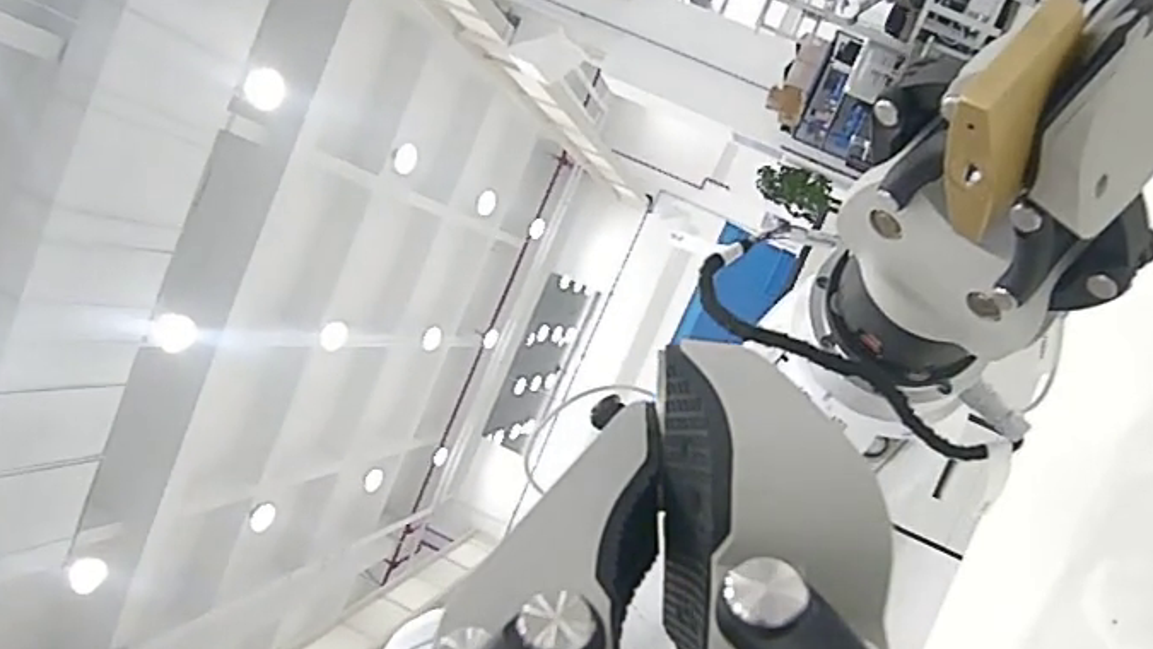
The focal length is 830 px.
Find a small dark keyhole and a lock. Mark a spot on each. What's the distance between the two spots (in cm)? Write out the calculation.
Small dark keyhole: at (971, 171), depth ≈ 18.0 cm
Lock: at (1006, 115), depth ≈ 16.6 cm
Gap in the image plane ≈ 0.8 cm
Depth gap = 18.0 − 16.6 = 1.4 cm
Total distance = √(gap in the image plane² + depth gap²) = √(0.8² + 1.4²) = 1.6 cm
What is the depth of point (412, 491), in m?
6.829
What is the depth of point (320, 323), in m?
5.074
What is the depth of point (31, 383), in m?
3.406
